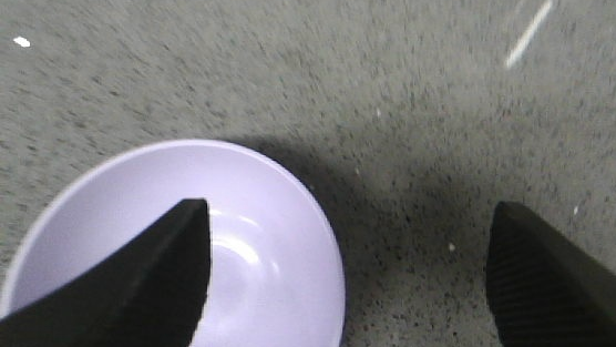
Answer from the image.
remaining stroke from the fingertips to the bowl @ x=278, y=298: 10.9cm
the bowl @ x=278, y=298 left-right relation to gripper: left
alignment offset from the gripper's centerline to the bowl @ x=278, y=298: 3.5cm to the left, 10.9cm down
